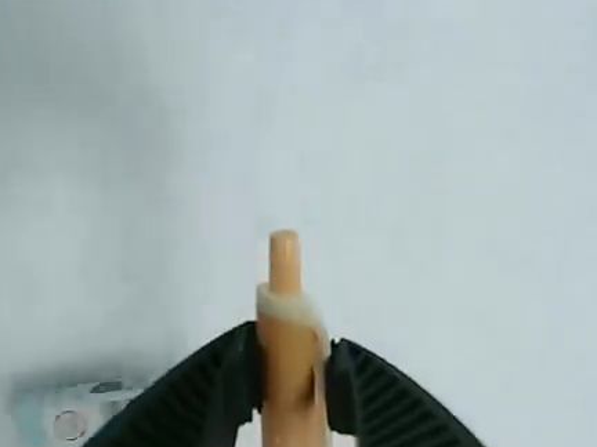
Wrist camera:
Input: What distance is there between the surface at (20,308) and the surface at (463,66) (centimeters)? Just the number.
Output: 16.1
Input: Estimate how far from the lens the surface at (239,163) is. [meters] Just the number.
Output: 0.200
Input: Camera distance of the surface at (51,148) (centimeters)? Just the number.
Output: 19.1
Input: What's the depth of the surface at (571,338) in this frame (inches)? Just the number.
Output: 9.2
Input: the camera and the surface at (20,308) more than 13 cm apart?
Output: yes
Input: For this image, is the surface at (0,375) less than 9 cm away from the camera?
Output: no
